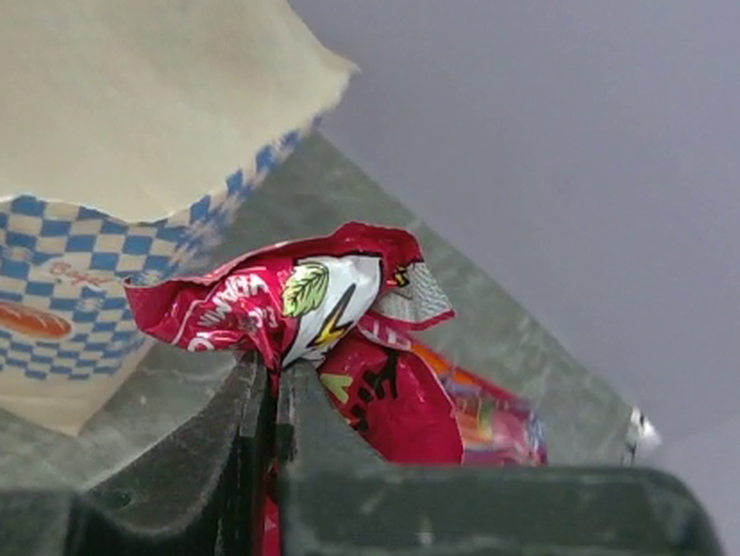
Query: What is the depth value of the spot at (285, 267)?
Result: 13.7 cm
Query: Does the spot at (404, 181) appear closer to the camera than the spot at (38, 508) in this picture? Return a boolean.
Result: false
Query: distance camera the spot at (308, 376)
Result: 12.5 cm
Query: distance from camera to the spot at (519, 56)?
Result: 62.1 cm
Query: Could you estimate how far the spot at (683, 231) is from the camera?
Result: 66.3 cm
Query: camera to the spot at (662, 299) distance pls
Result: 71.7 cm
